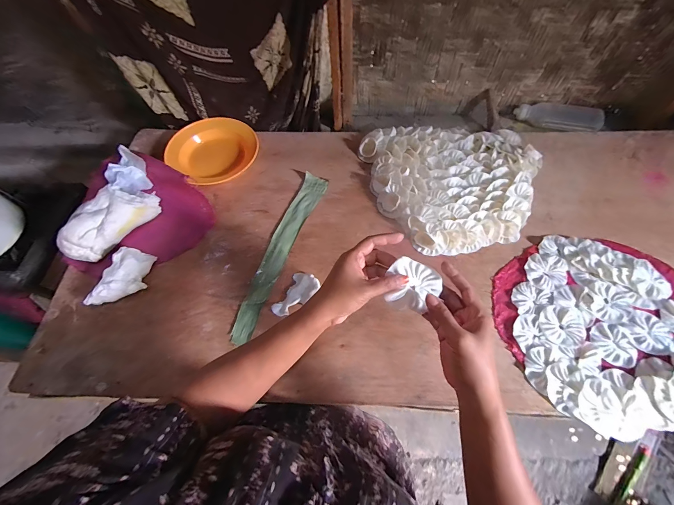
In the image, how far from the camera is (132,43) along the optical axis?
623 millimetres

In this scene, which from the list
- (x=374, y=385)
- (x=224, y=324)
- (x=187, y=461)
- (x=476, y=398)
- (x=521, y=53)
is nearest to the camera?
(x=187, y=461)

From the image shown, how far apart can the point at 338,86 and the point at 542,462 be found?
1.607m

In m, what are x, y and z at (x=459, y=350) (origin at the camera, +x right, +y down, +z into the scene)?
(0.137, 0.109, 0.323)

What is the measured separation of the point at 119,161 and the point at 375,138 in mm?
622

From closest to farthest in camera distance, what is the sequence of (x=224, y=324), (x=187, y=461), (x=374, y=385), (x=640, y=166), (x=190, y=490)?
(x=190, y=490)
(x=187, y=461)
(x=374, y=385)
(x=224, y=324)
(x=640, y=166)

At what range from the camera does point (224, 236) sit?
0.640 meters

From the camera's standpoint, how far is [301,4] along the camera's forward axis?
55.1 centimetres

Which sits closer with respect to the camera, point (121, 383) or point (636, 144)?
point (121, 383)

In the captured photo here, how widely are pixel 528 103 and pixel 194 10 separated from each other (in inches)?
35.78

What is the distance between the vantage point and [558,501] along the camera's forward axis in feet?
3.730

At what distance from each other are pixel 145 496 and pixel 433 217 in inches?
22.69

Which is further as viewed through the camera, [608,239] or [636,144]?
[636,144]

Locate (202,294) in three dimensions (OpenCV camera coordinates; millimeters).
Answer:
(-272, 85, 585)

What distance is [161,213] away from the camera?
2.174ft

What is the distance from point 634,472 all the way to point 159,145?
2.075 meters

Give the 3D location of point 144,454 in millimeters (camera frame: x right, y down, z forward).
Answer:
(-155, 163, 233)

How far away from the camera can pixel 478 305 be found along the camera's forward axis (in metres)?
0.351

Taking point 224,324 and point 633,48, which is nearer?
point 224,324

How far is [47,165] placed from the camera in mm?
1069

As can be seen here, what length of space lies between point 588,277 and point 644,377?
0.182 metres

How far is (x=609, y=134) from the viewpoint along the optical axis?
735mm

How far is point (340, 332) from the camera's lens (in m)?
0.549
